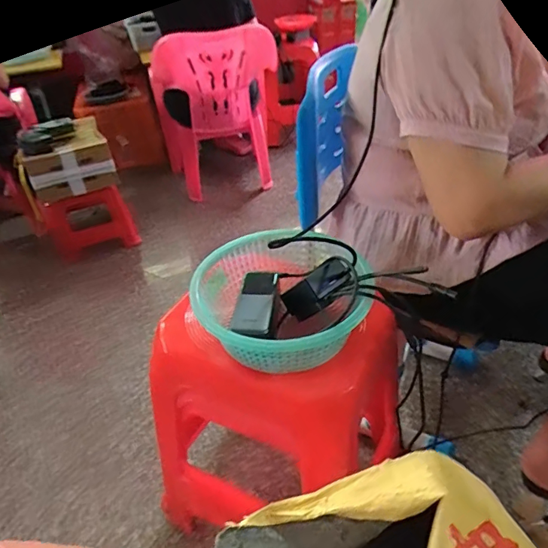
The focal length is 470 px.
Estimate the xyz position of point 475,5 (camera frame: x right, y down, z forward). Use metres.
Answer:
(0.229, -0.304, 0.527)

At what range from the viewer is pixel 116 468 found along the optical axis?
1.104m

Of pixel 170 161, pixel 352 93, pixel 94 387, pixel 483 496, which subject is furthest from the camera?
pixel 170 161

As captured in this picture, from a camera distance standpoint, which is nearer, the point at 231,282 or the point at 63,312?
the point at 231,282

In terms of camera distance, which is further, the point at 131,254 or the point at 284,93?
the point at 284,93

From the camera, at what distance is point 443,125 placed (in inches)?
22.79

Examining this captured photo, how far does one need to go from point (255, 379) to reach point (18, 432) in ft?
2.886

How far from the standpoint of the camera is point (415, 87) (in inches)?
22.63

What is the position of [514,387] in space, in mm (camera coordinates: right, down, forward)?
(631, 298, 1223)

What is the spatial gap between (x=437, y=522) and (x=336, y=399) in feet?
0.733

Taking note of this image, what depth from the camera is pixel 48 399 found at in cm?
126.7

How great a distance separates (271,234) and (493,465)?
77.2cm

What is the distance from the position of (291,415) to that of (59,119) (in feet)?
5.345

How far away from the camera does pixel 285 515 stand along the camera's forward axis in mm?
488

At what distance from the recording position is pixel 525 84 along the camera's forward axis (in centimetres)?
61.1

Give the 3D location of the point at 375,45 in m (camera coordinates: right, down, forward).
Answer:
(0.135, -0.304, 0.619)

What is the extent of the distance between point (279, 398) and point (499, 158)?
420 millimetres

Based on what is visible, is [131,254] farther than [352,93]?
Yes

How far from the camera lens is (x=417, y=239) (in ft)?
2.398

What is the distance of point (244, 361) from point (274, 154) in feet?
6.052

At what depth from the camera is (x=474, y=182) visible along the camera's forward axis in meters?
0.605

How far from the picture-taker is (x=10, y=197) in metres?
1.861

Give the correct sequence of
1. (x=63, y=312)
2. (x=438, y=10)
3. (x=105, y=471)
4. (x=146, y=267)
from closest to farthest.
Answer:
(x=438, y=10)
(x=105, y=471)
(x=63, y=312)
(x=146, y=267)
